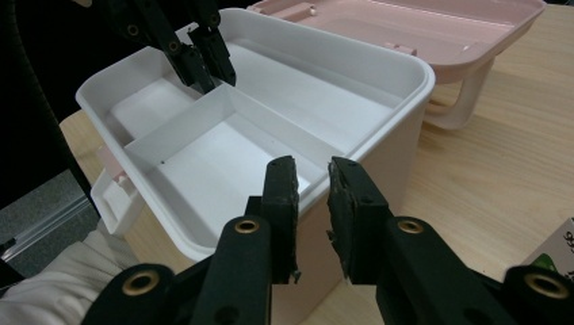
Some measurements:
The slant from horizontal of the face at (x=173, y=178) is 2°.
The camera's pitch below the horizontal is 47°.
